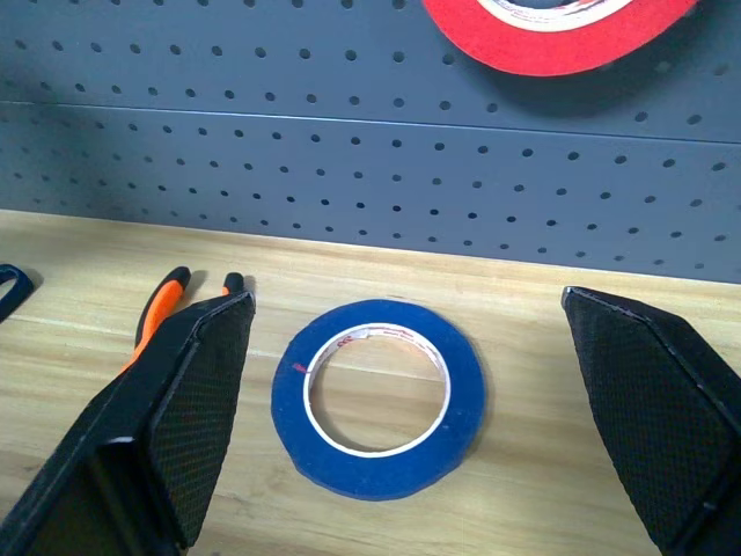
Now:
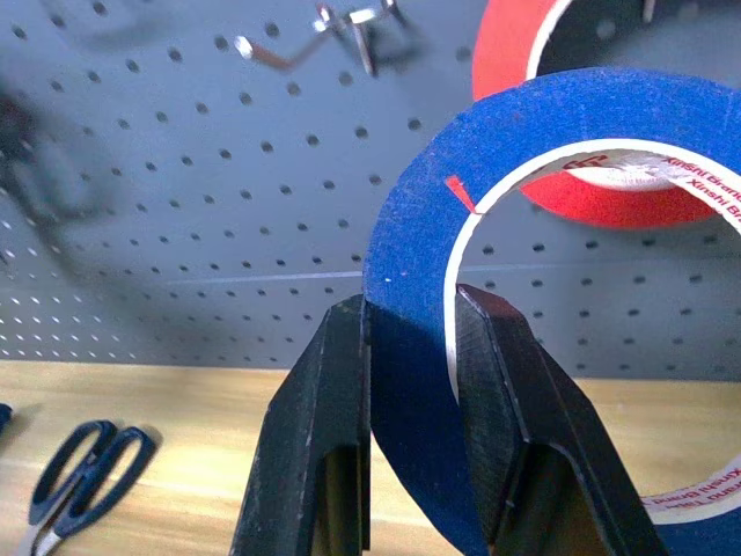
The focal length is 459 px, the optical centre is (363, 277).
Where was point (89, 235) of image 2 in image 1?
out of view
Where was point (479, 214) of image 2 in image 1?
moved
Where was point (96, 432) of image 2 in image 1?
out of view
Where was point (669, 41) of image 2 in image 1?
out of view
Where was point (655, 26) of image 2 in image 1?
out of view
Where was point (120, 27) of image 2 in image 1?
out of view
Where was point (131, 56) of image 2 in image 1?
out of view
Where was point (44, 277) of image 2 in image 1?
out of view
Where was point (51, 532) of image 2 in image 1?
out of view
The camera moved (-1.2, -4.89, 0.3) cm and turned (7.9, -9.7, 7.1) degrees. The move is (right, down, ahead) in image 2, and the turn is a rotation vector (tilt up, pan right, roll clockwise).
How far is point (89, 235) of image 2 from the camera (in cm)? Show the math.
Match in image 1: out of view, so can't triangulate
Depth ≈ 30.5 cm
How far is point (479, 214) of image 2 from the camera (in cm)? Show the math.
Match in image 1: it moved, so can't triangulate
Depth ≈ 9.9 cm
